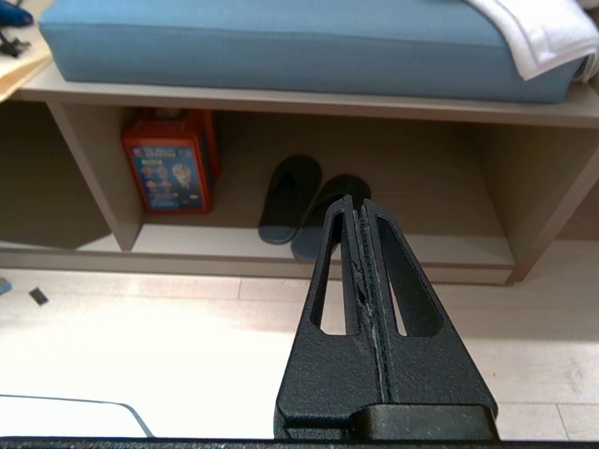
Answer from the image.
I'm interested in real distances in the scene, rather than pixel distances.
> So how far is the spot at pixel column 226, row 133 from the spot at pixel column 64, row 353?
61.8 cm
> Is it the spot at pixel column 27, row 202 or the spot at pixel column 226, row 133 that's closer to the camera?
the spot at pixel column 27, row 202
> From the camera's viewpoint, is the spot at pixel column 472, row 145 closer in than the spot at pixel column 11, row 350? Yes or no?
no
> Which is closer to where the photo was taken from, the spot at pixel column 430, row 59 or the spot at pixel column 142, row 138?
the spot at pixel column 430, row 59
> Distance between the spot at pixel column 472, row 145 and the spot at pixel column 27, row 202 please
107.4 cm
> Measure the straight-line distance from the spot at pixel column 142, row 138 to the spot at pixel column 430, row 59.
52.3 cm
